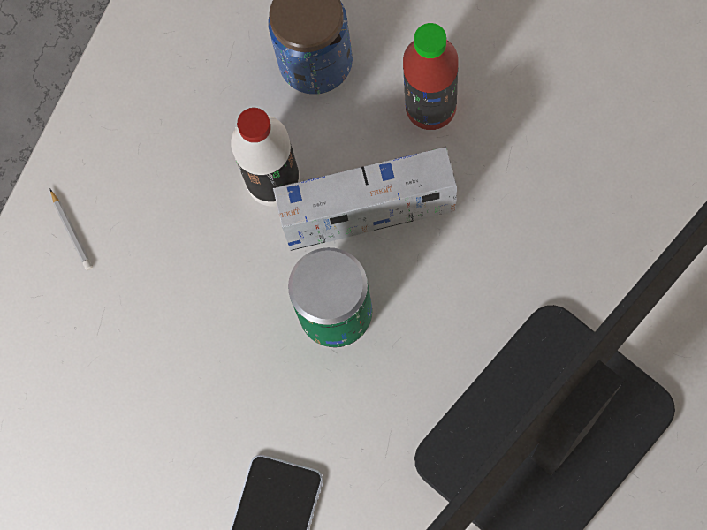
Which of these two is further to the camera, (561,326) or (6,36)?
(6,36)

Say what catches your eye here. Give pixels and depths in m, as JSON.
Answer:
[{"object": "bottle", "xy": [263, 155], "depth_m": 1.294}]

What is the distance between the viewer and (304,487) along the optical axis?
1330 mm

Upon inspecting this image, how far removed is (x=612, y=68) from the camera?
4.711ft

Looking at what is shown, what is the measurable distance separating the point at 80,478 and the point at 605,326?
61.7 centimetres

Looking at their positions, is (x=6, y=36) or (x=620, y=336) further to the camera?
(x=6, y=36)

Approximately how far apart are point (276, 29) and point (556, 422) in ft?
1.62

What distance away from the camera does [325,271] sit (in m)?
1.28

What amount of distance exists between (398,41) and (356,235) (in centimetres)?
21.9

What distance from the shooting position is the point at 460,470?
1.32 metres

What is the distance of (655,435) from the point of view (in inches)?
52.05

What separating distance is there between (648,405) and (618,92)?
330mm

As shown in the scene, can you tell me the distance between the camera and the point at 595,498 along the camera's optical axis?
1.31 m

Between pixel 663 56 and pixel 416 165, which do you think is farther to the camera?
pixel 663 56

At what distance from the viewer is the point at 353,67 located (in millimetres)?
1453

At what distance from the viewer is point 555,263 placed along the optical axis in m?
1.38

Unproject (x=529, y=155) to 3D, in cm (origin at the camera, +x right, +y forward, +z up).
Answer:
(18.1, 141.5, 11.2)

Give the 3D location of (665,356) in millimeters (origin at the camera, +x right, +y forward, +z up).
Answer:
(306, 1352, -90)
